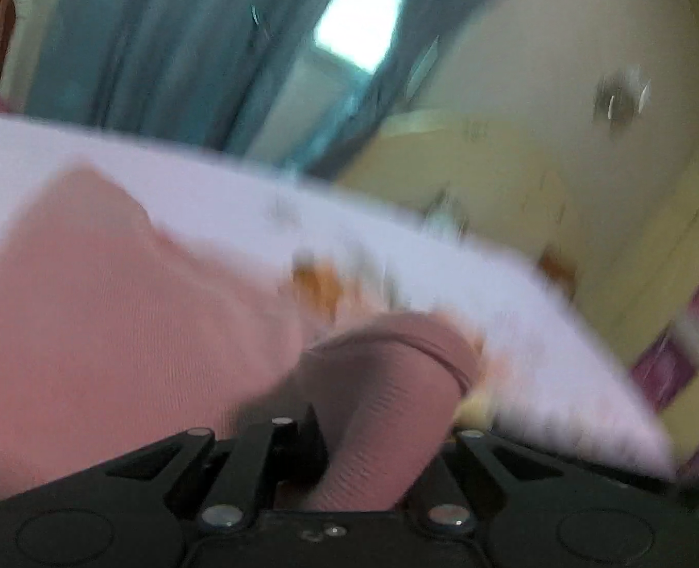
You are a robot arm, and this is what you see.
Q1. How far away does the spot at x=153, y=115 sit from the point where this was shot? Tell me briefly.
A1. The spot at x=153, y=115 has a depth from the camera of 1014 mm.

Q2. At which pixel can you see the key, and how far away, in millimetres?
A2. This image doesn't seem to have a key in it.

